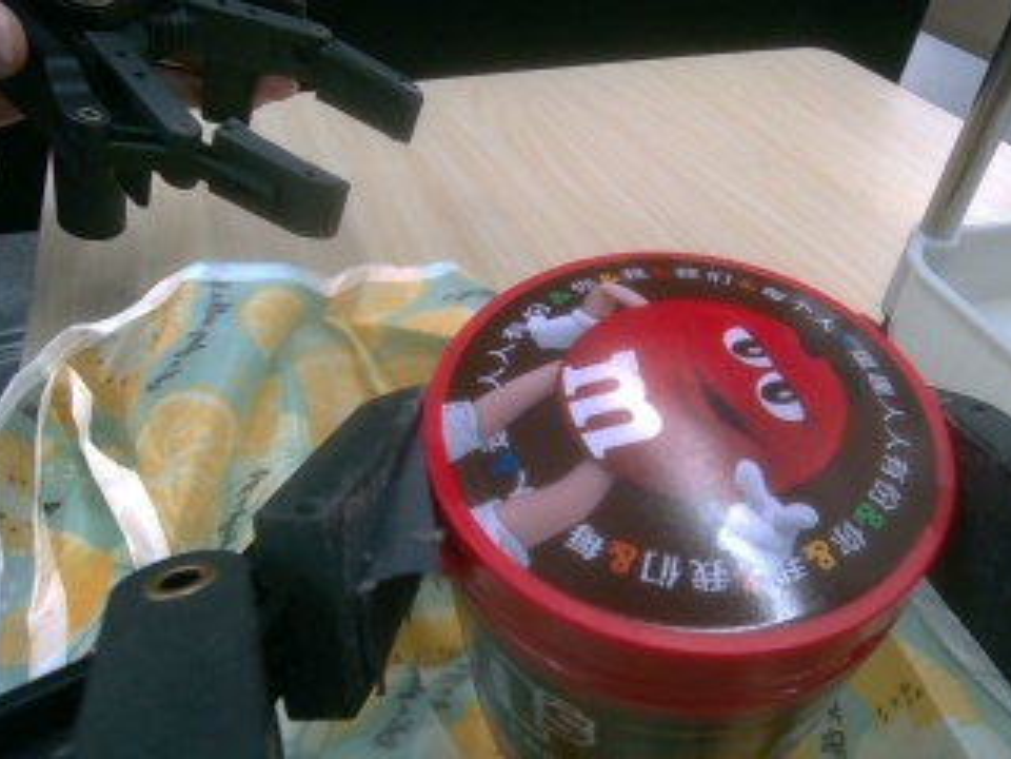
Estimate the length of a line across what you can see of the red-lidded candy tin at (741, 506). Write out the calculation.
Real span ~ 5.5 cm
Opposite edges: (440, 506), (949, 506)
Apparent span = 949 - 440 = 509 px
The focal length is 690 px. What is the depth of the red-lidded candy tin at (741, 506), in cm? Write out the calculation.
Distance = focal length * real span / apparent span = 690 * 5.5 / 509 = 7.5 cm
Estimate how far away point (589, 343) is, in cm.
8.8
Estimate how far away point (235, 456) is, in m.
0.178
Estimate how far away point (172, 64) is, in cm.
25.3
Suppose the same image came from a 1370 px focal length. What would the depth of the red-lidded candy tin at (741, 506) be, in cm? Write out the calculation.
Distance = focal length * real span / apparent span = 1370 * 5.5 / 509 = 14.8 cm
